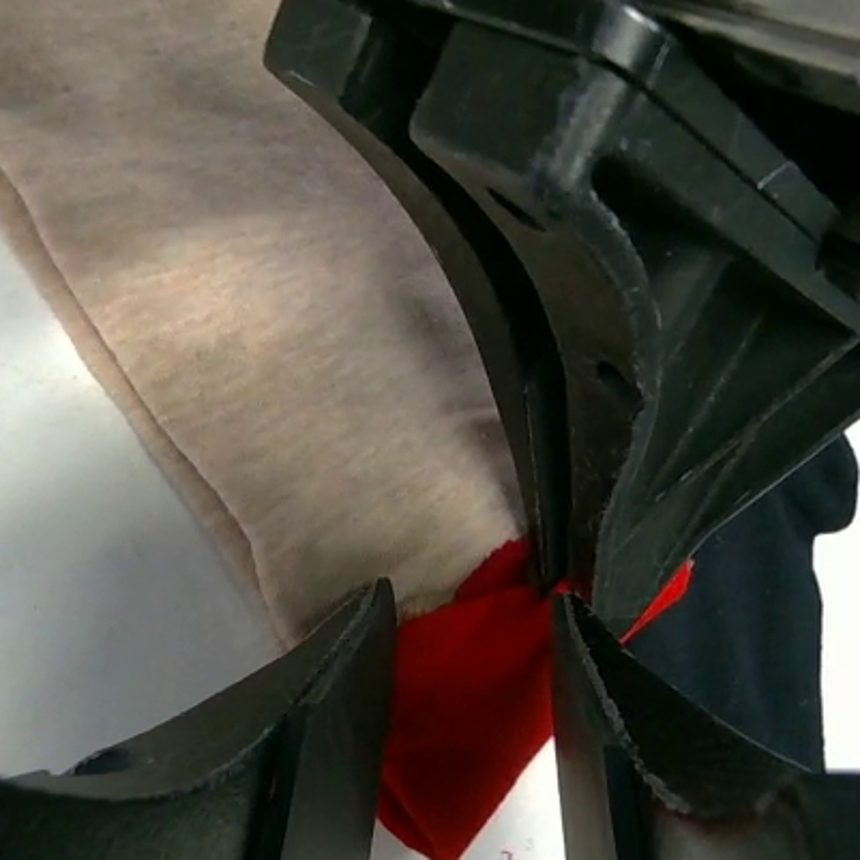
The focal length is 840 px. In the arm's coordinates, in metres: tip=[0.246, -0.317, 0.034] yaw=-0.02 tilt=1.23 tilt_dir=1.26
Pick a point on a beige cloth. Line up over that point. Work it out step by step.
Beige cloth: at (236, 277)
Spot straight below the gripper: (432, 612)
Gap right in the image ≈ -0.041 m
Gap up in the image ≈ 0.057 m
Image right, in the arm's axes = (cos(yaw), sin(yaw)) = (cos(-0.02), sin(-0.02)) = (1.000, -0.020)
Image up, in the arm's axes = (-sin(yaw), cos(yaw)) = (0.020, 1.000)
Move = gap right * image right + gap up * image up = -0.041 * (1.000, -0.020) + 0.057 * (0.020, 1.000) = (-0.040, 0.058) m
Goal = tip + move = (0.246, -0.317) + (-0.040, 0.058) = (0.206, -0.259) m
Length of the move = sqrt((-0.040)^2 + 0.058^2) = 0.070 m
Lined up before the move (within 0.02 m)? 0.070 >= 0.02, so no
